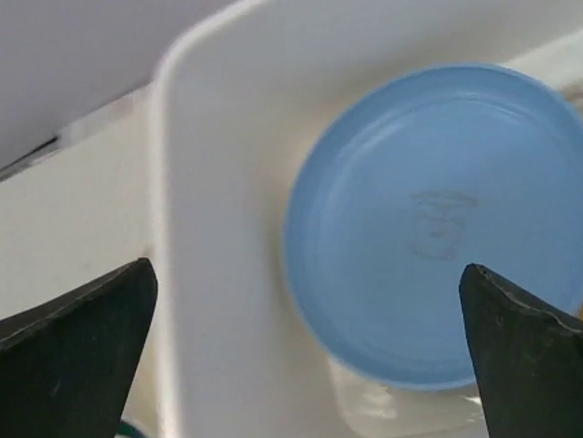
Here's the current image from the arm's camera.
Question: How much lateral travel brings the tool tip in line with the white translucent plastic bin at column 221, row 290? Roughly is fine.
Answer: Left by 6 cm.

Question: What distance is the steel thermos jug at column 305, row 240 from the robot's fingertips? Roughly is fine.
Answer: Not in view.

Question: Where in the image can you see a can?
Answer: Not in the image.

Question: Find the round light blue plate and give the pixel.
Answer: column 443, row 223

